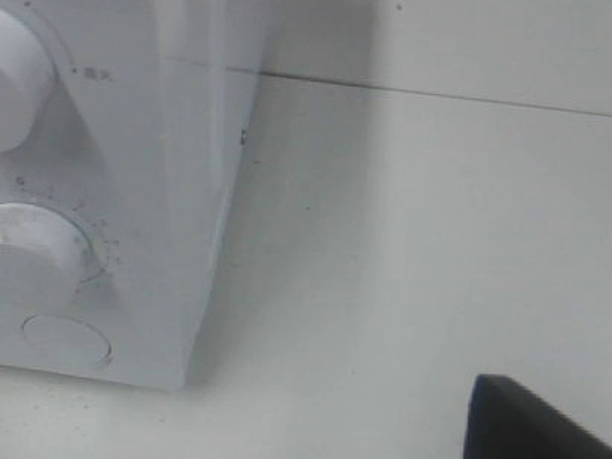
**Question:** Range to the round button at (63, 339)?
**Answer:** Around 28.7cm

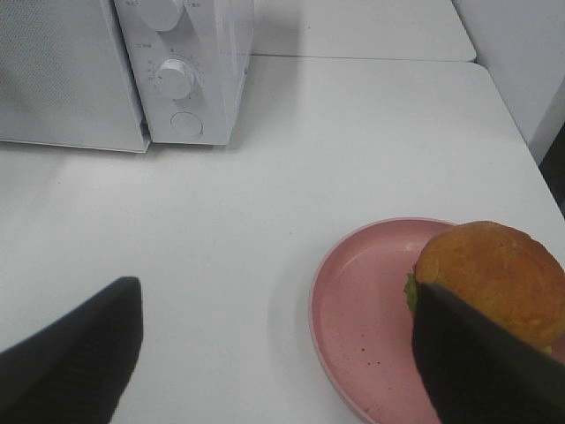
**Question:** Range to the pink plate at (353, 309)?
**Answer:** Around 38.1cm

